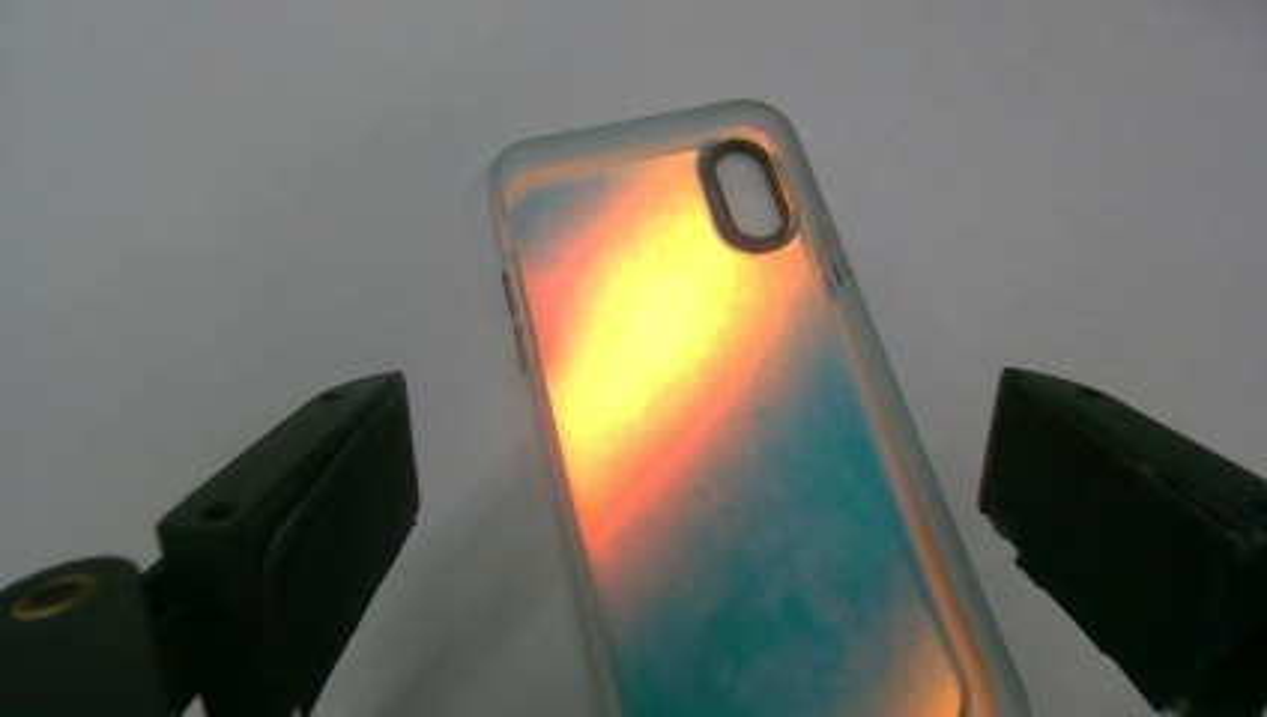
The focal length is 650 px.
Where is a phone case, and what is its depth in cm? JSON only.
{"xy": [781, 593], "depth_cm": 12.5}
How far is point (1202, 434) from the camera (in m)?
0.142
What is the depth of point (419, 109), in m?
0.160
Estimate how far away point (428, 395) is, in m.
0.134
